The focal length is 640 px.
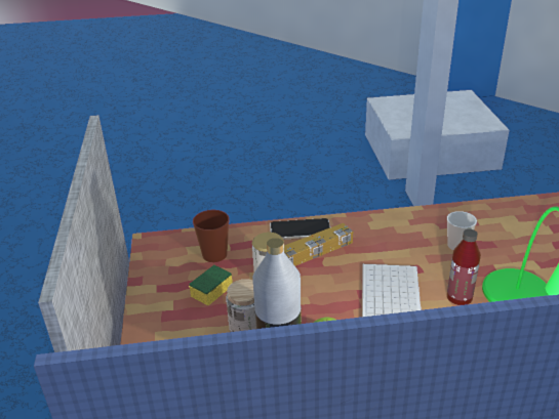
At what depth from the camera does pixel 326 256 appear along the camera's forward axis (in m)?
1.595

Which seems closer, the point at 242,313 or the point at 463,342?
the point at 463,342

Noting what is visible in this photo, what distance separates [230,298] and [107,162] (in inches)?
20.04

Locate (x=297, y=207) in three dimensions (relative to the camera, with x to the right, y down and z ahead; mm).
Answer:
(86, -9, 2966)

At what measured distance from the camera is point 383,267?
1524 mm

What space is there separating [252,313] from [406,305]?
350mm

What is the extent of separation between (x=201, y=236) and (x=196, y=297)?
0.155 metres

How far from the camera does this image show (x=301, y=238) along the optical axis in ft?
5.445

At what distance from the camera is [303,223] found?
5.586ft

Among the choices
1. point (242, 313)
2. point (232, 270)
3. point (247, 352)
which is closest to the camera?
point (247, 352)

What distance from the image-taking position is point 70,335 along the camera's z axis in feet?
3.479

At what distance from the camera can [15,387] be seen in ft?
6.962

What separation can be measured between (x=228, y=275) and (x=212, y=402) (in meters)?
0.606

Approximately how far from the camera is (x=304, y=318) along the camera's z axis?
4.638 ft

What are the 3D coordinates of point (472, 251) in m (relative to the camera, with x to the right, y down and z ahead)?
(0.414, 0.090, 1.356)

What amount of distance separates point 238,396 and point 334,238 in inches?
29.73

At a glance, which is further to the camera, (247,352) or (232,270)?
(232,270)

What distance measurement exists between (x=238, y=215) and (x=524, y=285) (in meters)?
1.660

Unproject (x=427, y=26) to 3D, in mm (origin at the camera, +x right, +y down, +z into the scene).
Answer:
(590, -733, 2535)

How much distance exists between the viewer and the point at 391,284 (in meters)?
1.475

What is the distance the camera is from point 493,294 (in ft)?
4.693

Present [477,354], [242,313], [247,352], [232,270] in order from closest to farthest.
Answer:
[247,352], [477,354], [242,313], [232,270]
